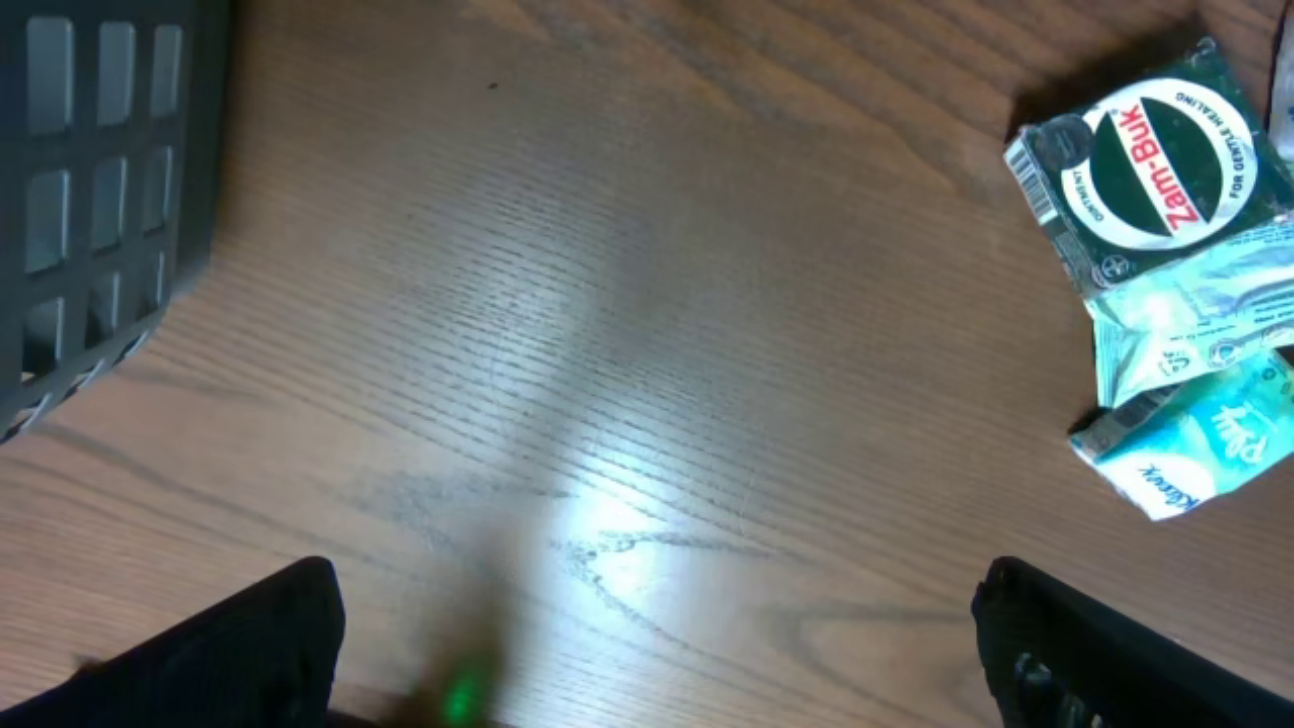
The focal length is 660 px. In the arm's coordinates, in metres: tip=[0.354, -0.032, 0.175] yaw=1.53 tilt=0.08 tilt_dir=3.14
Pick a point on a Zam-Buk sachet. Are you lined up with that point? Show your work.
Zam-Buk sachet: at (1153, 183)
Spot straight below the gripper: (651, 284)
Offset right in the picture ≈ 0.164 m
Offset up in the picture ≈ 0.047 m
Picture right, in the arm's axes = (cos(yaw), sin(yaw)) = (cos(1.53), sin(1.53)) = (0.041, 0.999)
Picture up, in the arm's axes = (-sin(yaw), cos(yaw)) = (-0.999, 0.041)
Move = offset right × picture right + offset up × picture up = 0.164 × (0.041, 0.999) + 0.047 × (-0.999, 0.041) = (-0.040, 0.166) m
Target = tip + move = (0.354, -0.032) + (-0.040, 0.166) = (0.314, 0.134) m
Length of the move = √((-0.040)² + 0.166²) = 0.171 m
Lined up (within 0.02 m)? 0.171 ≥ 0.02, so no
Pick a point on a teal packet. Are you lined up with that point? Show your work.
Teal packet: at (1204, 437)
Spot straight below the gripper: (651, 284)
Offset right in the picture ≈ 0.216 m
Offset up in the picture ≈ -0.049 m
Picture right, in the arm's axes = (cos(yaw), sin(yaw)) = (cos(1.53), sin(1.53)) = (0.041, 0.999)
Picture up, in the arm's axes = (-sin(yaw), cos(yaw)) = (-0.999, 0.041)
Move = offset right × picture right + offset up × picture up = 0.216 × (0.041, 0.999) + (-0.049) × (-0.999, 0.041) = (0.058, 0.214) m
Target = tip + move = (0.354, -0.032) + (0.058, 0.214) = (0.412, 0.182) m
Length of the move = √(0.058² + 0.214²) = 0.222 m
Lined up (within 0.02 m)? 0.222 ≥ 0.02, so no
